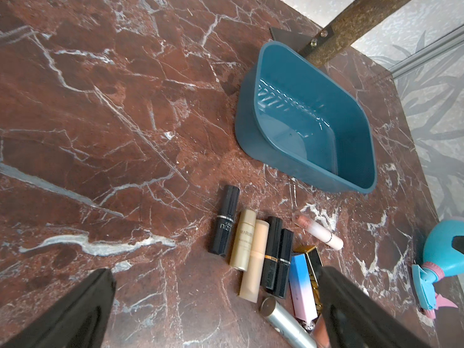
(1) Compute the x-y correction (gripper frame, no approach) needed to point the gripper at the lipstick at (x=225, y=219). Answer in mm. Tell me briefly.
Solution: The gripper should go 12 mm right and 77 mm down.
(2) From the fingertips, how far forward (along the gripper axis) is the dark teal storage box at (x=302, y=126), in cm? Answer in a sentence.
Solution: Ignoring sideways offset, the dark teal storage box at (x=302, y=126) is ahead of the fingertips along the tool axis by 30.0 cm.
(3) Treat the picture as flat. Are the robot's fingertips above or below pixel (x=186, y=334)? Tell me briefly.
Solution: The robot's fingertips appear above pixel (x=186, y=334) in the picture.
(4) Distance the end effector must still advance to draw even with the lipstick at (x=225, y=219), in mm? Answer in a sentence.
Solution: To be level with the lipstick at (x=225, y=219), the gripper must still advance 121 mm.
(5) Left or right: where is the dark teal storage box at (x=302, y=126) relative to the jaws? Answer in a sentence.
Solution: To line up with the dark teal storage box at (x=302, y=126), the gripper must shift right.
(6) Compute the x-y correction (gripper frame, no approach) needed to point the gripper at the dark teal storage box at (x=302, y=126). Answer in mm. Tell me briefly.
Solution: It's 158 mm right and 35 mm down.
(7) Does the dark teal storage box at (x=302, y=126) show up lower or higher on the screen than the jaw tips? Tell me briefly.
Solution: In the shot, the dark teal storage box at (x=302, y=126) appears higher than the jaw tips.
